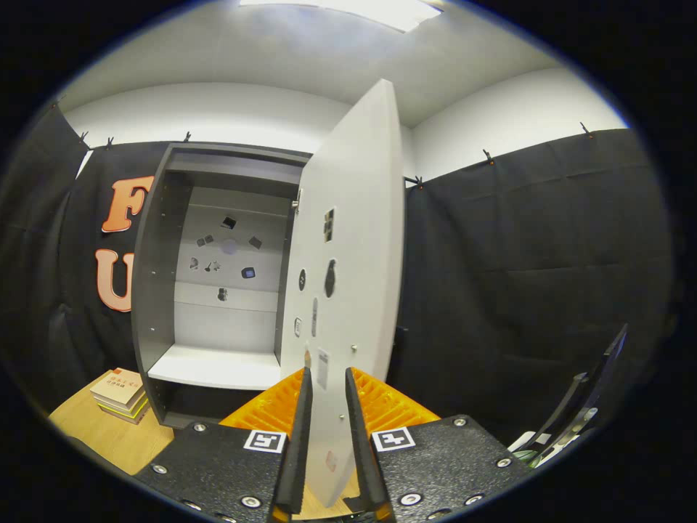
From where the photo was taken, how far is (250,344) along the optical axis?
0.69 m

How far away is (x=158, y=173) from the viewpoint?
14.54 inches

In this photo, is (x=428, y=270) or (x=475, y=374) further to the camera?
(x=428, y=270)

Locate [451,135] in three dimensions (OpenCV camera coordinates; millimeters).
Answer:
(838, -1141, 1505)

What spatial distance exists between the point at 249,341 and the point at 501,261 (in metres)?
1.01

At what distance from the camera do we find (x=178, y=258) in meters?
0.63

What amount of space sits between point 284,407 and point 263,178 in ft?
1.76

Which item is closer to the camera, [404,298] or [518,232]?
[518,232]

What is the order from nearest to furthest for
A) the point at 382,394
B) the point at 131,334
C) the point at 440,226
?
the point at 382,394, the point at 131,334, the point at 440,226

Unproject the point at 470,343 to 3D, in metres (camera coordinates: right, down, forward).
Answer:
(0.534, 0.397, 0.877)

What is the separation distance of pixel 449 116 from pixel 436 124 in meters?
0.17

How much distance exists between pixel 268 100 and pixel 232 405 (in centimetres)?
197.8

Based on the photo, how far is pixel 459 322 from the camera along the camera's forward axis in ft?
3.13

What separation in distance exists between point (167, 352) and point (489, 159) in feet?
5.11

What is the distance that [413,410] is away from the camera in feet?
0.28

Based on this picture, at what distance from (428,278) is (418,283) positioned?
0.249 feet

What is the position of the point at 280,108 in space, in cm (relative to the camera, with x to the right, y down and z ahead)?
(-43.6, -122.8, 127.8)

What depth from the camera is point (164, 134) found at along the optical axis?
83.9 cm

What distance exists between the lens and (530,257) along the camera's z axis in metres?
0.72

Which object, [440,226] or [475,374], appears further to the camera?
[440,226]

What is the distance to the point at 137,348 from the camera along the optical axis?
31.6cm

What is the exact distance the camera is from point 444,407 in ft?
2.78

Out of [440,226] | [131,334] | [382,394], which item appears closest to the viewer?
[382,394]
